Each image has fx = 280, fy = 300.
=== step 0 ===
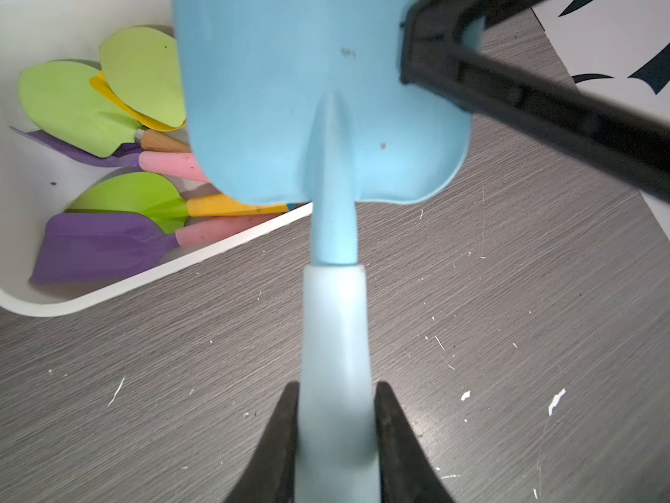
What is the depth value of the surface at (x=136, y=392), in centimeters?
About 25.0 cm
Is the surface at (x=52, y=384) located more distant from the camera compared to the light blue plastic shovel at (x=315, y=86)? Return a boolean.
True
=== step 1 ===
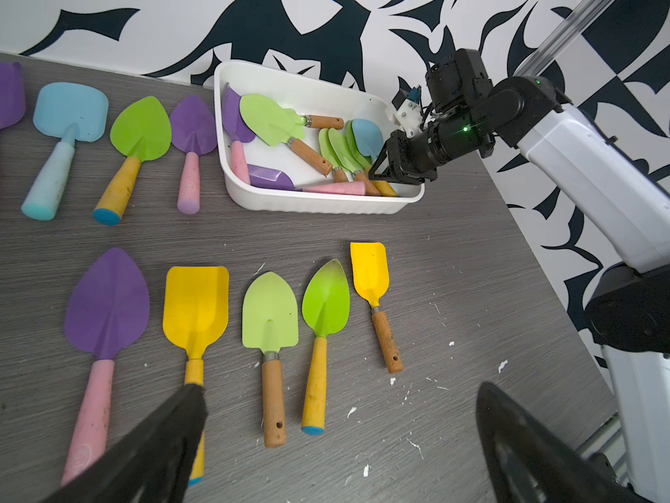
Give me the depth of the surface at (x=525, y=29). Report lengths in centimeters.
About 63.3 cm
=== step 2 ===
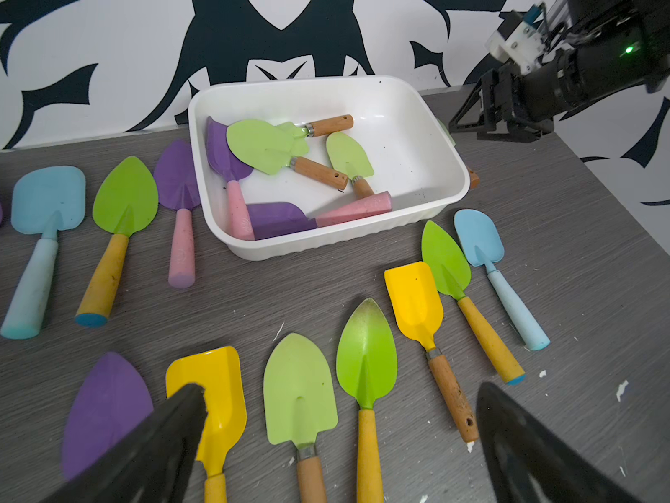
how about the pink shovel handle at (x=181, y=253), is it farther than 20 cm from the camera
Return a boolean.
True
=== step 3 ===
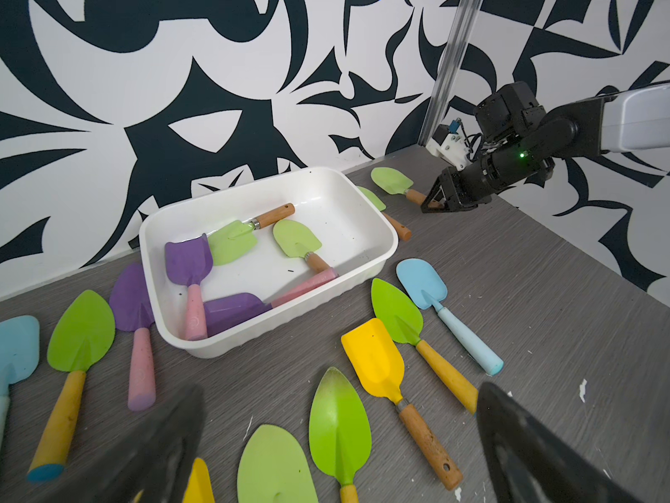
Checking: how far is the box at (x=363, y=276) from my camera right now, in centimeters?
About 43.2 cm
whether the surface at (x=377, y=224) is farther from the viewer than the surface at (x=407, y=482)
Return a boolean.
True
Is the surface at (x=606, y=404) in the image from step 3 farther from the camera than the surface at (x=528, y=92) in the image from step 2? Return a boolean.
True
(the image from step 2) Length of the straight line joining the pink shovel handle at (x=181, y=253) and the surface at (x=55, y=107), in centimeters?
About 28.4 cm
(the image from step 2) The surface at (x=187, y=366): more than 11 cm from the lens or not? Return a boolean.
True
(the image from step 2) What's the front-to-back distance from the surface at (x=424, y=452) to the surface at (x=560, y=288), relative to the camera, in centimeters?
About 12.8 cm
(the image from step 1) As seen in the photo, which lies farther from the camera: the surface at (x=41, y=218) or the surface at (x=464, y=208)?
The surface at (x=464, y=208)
